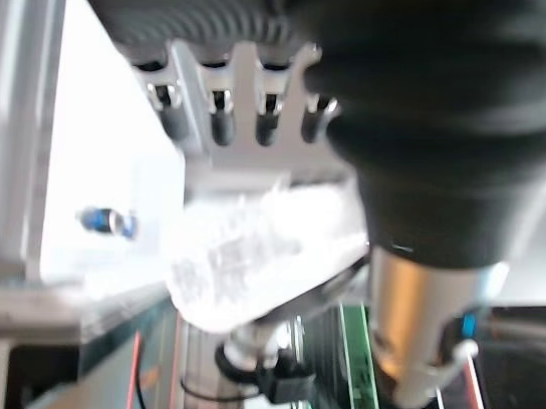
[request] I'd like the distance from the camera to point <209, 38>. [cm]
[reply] Approximately 8.7 cm.
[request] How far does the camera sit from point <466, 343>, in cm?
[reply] Approximately 10.5 cm.
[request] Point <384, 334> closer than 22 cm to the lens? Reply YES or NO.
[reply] YES.
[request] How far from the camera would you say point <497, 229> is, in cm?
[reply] Approximately 7.4 cm.
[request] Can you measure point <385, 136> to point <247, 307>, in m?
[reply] Approximately 0.140 m.
